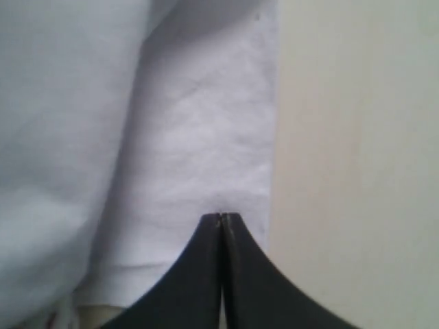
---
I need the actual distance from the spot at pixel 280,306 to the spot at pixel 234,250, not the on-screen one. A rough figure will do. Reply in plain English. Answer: Somewhere around 3 cm.
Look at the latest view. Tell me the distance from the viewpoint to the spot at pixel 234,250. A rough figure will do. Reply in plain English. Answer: Approximately 9 cm.
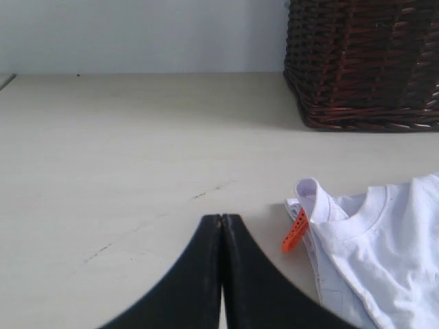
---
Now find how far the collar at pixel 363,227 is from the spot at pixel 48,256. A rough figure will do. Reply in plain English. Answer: The distance is about 30 cm.
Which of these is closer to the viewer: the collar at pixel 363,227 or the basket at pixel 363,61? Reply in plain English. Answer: Closer: the collar
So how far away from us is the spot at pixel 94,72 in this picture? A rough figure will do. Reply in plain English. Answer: Close to 68 cm.
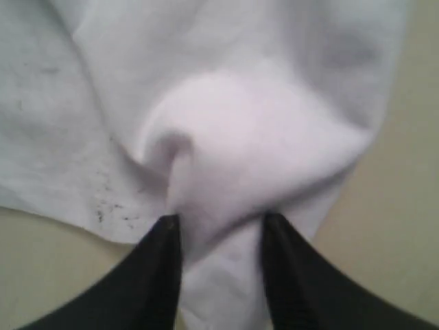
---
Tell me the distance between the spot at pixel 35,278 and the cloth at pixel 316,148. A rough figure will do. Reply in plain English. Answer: My estimate is 19 cm.
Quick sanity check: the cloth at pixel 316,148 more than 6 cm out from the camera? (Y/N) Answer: Y.
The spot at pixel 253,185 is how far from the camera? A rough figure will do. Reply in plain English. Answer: Its depth is about 11 cm.
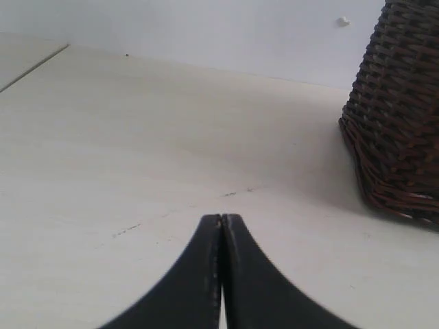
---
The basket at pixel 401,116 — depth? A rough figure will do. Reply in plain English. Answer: 36 cm.
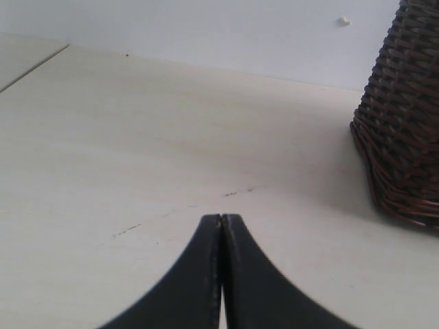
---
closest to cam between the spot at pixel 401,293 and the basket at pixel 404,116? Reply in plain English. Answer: The spot at pixel 401,293, by the look of it.
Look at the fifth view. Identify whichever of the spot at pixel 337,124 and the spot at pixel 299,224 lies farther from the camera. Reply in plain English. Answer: The spot at pixel 337,124 sits farther back.
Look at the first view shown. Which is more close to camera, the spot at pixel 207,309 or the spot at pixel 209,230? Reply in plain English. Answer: Going with the spot at pixel 207,309.
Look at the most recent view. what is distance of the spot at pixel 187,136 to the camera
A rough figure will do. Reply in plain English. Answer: 46 cm, roughly.
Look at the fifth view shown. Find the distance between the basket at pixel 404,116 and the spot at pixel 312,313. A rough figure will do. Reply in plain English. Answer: Roughly 35 cm in a straight line.
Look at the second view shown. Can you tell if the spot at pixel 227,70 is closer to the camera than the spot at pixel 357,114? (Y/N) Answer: N.
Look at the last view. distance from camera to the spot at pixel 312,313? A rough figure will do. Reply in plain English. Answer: That's 6 cm.
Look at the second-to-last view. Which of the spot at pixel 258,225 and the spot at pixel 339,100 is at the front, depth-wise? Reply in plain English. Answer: The spot at pixel 258,225 is the nearer one.
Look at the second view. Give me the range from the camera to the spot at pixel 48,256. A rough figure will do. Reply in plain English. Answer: 32 cm, roughly.
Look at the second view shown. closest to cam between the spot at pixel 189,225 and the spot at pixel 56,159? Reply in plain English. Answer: Going with the spot at pixel 189,225.
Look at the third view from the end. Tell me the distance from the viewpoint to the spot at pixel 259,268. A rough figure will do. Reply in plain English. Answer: About 13 cm.
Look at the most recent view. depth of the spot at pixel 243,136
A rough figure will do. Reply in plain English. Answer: It's 47 cm away.
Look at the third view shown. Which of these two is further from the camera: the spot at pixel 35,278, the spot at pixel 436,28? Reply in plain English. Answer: The spot at pixel 35,278 sits farther back.
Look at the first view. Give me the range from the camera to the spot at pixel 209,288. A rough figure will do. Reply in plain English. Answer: Approximately 7 cm.
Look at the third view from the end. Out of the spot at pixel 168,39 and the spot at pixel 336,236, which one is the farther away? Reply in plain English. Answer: Farther: the spot at pixel 336,236
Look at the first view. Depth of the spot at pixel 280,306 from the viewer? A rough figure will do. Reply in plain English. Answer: I'd estimate 6 cm.
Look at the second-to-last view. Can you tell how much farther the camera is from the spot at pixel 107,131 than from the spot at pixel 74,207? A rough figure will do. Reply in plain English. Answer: Estimated 11 cm.
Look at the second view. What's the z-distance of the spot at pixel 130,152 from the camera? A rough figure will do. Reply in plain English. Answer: Approximately 46 cm.
